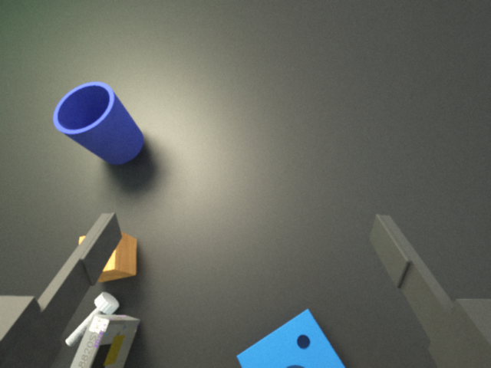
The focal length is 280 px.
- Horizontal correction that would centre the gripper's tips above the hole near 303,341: 5.3 cm
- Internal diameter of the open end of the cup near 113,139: 5.6 cm
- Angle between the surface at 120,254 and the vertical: 0 degrees
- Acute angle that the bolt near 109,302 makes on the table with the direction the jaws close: 48 degrees
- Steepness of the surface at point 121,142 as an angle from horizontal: 85 degrees
